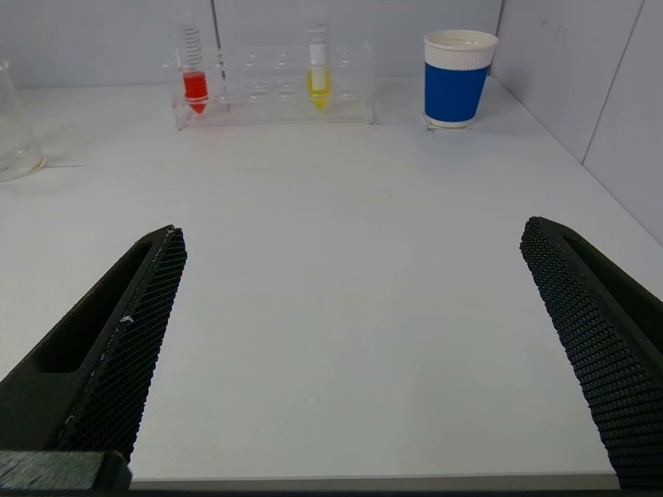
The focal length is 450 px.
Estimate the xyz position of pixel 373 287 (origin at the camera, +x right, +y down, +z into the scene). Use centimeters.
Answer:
(2.9, 2.7, 31.7)

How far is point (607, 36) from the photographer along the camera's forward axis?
40.9 centimetres

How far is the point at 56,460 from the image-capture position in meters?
0.059

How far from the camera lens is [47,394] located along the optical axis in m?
0.070

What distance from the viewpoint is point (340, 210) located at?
1.291 feet

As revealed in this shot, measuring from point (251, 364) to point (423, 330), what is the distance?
109mm

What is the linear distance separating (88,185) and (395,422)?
0.372 meters

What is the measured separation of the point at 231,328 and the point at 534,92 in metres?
0.467

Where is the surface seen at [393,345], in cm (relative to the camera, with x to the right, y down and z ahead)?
(3.8, 5.9, 27.6)

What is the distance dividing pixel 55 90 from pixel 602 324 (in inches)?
30.84

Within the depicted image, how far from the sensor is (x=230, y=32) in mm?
636

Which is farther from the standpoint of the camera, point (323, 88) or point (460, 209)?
point (323, 88)

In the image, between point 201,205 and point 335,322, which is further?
point 201,205

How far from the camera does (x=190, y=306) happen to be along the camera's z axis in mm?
303

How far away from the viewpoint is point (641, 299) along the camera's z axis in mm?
91

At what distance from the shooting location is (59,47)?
640mm

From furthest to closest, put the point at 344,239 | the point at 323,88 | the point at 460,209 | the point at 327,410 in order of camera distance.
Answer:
the point at 323,88 > the point at 460,209 > the point at 344,239 > the point at 327,410

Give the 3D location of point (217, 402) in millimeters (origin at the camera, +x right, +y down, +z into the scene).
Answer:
(-63, 85, 244)

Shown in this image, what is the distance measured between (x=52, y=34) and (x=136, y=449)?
648mm

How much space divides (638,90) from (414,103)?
26.5 cm

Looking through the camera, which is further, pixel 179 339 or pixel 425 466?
pixel 179 339

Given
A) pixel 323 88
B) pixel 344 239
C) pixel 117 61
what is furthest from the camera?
pixel 117 61

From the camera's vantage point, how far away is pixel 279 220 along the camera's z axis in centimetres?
38.3
